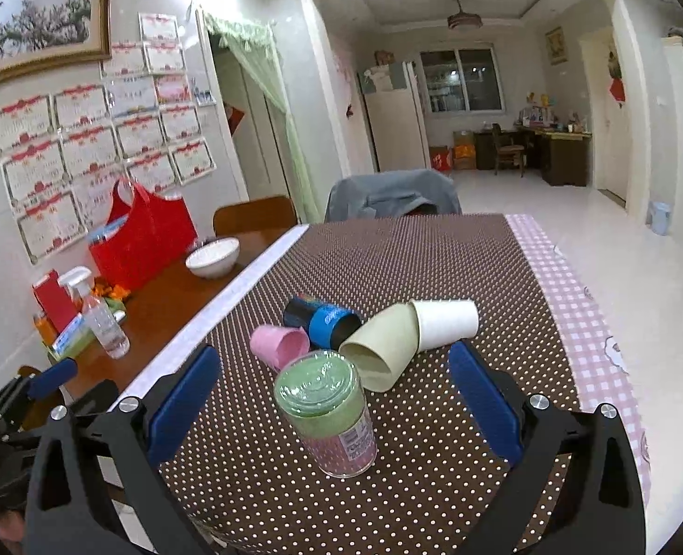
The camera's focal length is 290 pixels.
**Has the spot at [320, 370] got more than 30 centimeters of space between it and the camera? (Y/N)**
N

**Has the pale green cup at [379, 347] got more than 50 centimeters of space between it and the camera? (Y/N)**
N

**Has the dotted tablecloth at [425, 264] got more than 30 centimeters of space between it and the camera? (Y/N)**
Y

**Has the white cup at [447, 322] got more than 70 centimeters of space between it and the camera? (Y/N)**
N

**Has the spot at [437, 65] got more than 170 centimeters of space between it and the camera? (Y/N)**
Y

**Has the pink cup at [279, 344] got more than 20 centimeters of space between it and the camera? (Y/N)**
Y

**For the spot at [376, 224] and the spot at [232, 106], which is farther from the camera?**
spot at [232, 106]

